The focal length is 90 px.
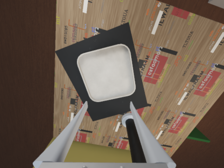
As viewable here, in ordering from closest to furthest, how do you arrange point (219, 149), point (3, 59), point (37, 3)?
point (37, 3) < point (3, 59) < point (219, 149)

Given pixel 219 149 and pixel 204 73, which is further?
pixel 219 149

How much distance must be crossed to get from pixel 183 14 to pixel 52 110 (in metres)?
1.69

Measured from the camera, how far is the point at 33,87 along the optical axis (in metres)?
1.20

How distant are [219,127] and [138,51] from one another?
2.23m

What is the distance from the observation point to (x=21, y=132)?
1.50m

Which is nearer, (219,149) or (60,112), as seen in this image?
(60,112)

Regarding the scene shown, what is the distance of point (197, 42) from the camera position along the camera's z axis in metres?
0.35

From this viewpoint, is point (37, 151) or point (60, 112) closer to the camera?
point (60, 112)

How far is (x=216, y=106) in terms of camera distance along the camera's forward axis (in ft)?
4.32

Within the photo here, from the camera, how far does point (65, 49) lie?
36.2 cm

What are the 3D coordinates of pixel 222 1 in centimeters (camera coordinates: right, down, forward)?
(102.7, -76.7, 80.7)

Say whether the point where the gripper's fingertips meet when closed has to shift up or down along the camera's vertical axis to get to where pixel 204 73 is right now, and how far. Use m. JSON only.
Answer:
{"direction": "up", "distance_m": 0.093}

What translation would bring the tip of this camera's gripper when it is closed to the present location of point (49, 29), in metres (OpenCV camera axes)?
(-0.674, -0.634, 0.759)

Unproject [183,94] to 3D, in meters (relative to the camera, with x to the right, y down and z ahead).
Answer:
(0.365, 0.052, 0.440)

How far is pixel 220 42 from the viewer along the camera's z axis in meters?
0.35

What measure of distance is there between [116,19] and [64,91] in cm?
39.2

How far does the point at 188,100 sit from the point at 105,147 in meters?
0.59

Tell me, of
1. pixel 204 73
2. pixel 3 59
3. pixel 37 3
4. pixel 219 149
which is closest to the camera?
pixel 204 73

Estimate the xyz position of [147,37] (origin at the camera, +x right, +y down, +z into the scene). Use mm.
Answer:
(141, -188, 347)

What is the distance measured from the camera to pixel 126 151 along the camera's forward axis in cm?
61.3

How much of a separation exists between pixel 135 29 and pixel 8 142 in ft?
8.71

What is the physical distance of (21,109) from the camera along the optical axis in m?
1.33

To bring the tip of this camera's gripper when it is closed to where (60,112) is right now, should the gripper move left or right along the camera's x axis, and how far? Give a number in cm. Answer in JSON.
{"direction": "left", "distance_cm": 27.9}

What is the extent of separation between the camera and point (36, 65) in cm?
108.6

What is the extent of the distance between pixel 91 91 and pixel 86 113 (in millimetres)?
145

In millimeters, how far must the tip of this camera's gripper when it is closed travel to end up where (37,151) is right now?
2419
